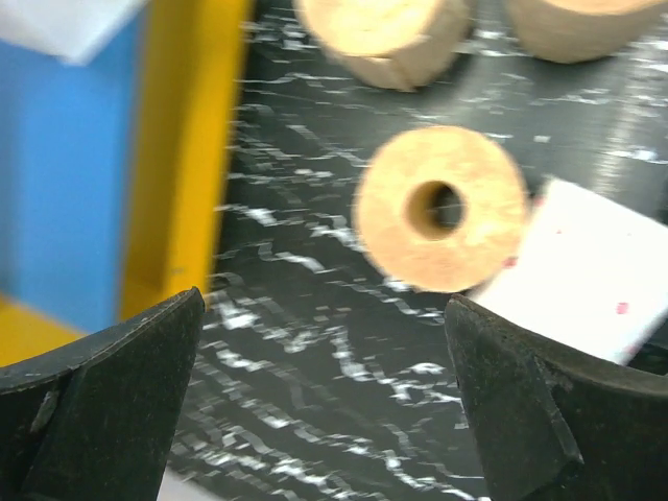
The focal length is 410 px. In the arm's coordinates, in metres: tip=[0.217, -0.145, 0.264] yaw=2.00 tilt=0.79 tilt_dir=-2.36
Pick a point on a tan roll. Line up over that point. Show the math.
Tan roll: at (434, 258)
Where the gripper would land: (394, 252)
Gap right in the picture ≈ 0.028 m
Gap up in the picture ≈ -0.002 m
Picture right, in the arm's axes = (cos(yaw), sin(yaw)) = (cos(2.00), sin(2.00)) = (-0.416, 0.909)
Picture up, in the arm's axes = (-sin(yaw), cos(yaw)) = (-0.909, -0.416)
Move = gap right · picture right + gap up · picture up = 0.028 · (-0.416, 0.909) + (-0.002) · (-0.909, -0.416) = (-0.010, 0.026) m
Target = tip + move = (0.217, -0.145) + (-0.010, 0.026) = (0.207, -0.119) m
Length of the move = √((-0.010)² + 0.026²) = 0.028 m
Already lined up (within 0.02 m)? 0.028 ≥ 0.02, so no
